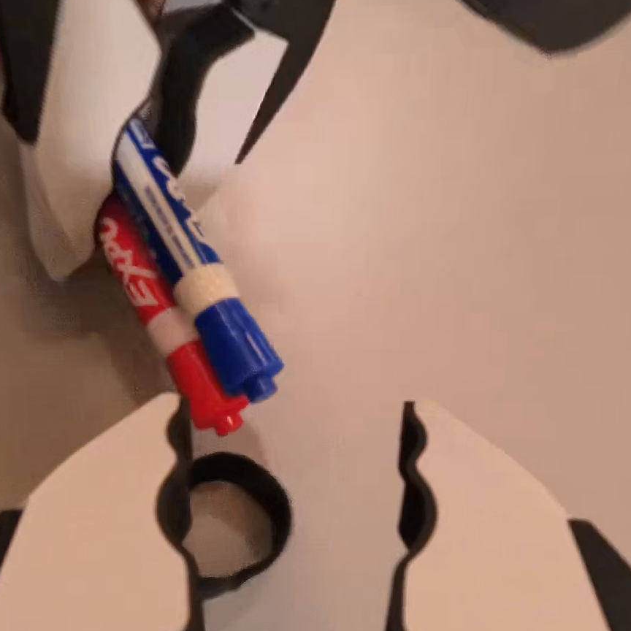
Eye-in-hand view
Measured from the camera, the closer of the spot at (287, 146) and the red marker at pixel (155, 303) is the red marker at pixel (155, 303).
The depth of the spot at (316, 198) is 27.6 cm.
From the red marker at pixel (155, 303) to the spot at (158, 569) it is 11.1 cm.
The actual distance between the spot at (505, 444) and the spot at (316, 198) is close to 13.6 cm.
The estimated depth of the spot at (158, 569) from the camera is 7.6 cm.
